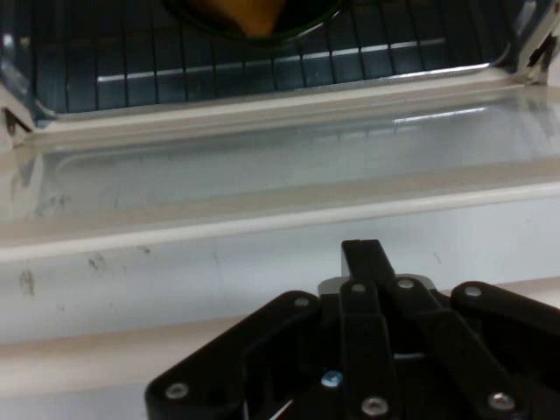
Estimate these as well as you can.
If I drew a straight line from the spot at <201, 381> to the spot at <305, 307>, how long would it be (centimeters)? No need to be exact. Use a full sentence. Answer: The direct distance between the spot at <201, 381> and the spot at <305, 307> works out to 4 centimeters.
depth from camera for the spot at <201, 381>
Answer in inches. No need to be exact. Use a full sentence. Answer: The camera is separated from the spot at <201, 381> by 4 inches.
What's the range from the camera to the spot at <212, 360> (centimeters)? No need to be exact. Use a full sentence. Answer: The spot at <212, 360> is at a depth of 12 centimeters.
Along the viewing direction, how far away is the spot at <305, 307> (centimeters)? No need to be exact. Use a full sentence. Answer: Looking through the camera, the spot at <305, 307> is about 14 centimeters away.
